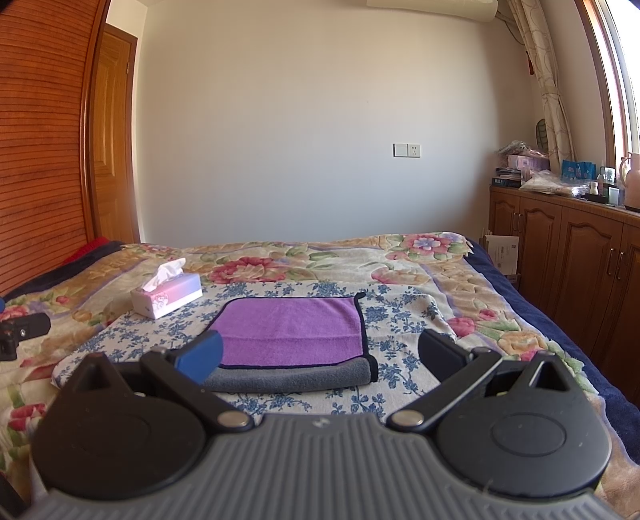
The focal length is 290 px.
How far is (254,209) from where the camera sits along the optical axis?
72.39 inches

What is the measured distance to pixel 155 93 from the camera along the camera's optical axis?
63.67 inches

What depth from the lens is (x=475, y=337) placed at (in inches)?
18.70

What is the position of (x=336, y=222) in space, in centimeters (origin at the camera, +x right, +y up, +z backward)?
(9.0, 24.5, -182.3)

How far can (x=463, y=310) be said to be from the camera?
22.80 inches

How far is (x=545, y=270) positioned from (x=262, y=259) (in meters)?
1.259

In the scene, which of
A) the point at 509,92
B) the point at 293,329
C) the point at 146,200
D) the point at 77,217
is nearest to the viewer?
the point at 293,329

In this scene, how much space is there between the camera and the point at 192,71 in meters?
1.566

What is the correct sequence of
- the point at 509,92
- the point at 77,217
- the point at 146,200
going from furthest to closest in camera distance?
the point at 146,200
the point at 509,92
the point at 77,217

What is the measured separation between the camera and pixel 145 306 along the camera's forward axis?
21.04 inches

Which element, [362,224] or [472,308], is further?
[362,224]

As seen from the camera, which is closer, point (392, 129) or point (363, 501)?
point (363, 501)

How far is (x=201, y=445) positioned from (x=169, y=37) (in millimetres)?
2466

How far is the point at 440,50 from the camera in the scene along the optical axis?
1.432 m

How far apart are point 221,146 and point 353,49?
104.8cm

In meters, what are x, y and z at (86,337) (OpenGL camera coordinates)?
(-0.507, -0.163, -0.473)

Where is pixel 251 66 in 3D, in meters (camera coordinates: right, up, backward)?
(-0.454, 1.249, -1.556)

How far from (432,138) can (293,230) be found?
41.48 inches

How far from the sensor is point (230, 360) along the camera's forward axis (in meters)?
0.404

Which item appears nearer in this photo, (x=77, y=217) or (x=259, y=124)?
(x=77, y=217)

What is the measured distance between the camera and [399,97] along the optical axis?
1.566 metres

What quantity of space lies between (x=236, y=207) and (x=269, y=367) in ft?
5.318

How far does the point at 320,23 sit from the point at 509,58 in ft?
4.286
